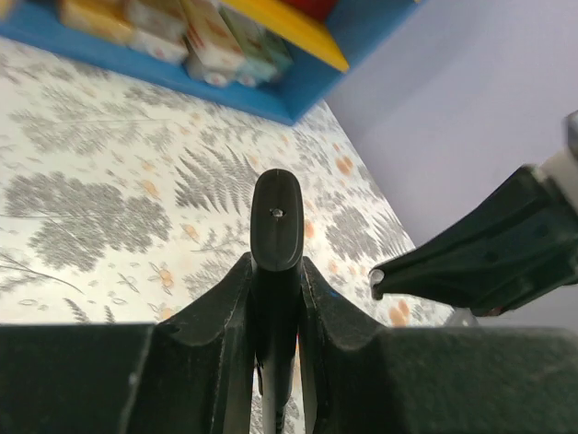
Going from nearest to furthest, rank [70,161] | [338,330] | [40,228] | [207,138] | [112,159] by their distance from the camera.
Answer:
[338,330], [40,228], [70,161], [112,159], [207,138]

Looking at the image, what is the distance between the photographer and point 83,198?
0.30 m

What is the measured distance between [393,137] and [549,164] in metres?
0.59

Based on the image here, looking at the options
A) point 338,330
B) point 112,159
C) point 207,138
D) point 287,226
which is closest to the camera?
point 338,330

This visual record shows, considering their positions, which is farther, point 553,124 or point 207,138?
point 553,124

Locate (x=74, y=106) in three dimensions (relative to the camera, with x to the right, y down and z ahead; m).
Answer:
(-0.207, -0.106, 0.340)

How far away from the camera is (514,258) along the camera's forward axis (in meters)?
0.23

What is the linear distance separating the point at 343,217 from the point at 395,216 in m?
0.21

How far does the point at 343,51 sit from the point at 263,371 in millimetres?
555

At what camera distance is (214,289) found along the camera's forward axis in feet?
0.33

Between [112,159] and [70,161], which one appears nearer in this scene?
[70,161]

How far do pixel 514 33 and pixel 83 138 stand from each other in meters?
0.73

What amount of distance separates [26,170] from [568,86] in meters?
0.78

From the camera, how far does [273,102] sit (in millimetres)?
614

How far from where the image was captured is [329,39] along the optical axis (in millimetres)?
559

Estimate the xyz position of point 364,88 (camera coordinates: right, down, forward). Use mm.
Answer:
(172, -293, 830)

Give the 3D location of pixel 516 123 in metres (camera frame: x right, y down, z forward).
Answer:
(0.418, -0.171, 0.666)

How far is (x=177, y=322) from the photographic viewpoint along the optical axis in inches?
3.02

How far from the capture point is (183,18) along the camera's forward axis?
1.408ft

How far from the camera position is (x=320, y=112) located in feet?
2.54

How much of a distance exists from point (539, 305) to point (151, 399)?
0.83 meters

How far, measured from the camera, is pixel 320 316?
0.08 metres

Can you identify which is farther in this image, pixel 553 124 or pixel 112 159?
pixel 553 124
